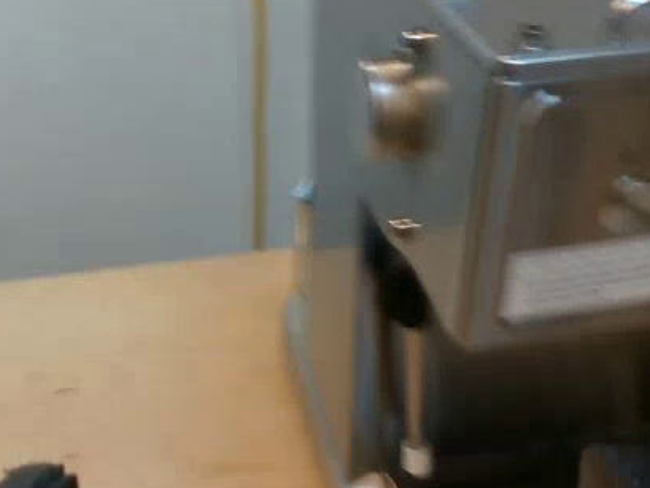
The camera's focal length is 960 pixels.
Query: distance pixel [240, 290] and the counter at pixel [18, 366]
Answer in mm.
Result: 174 millimeters
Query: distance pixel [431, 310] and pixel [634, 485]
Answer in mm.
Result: 329 millimeters
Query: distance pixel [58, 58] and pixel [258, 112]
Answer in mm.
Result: 249 millimeters
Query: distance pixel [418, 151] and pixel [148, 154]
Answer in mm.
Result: 910 millimeters
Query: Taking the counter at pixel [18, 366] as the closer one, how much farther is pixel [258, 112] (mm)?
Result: 570 millimeters
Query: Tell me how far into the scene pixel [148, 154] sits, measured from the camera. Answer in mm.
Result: 1210 millimeters
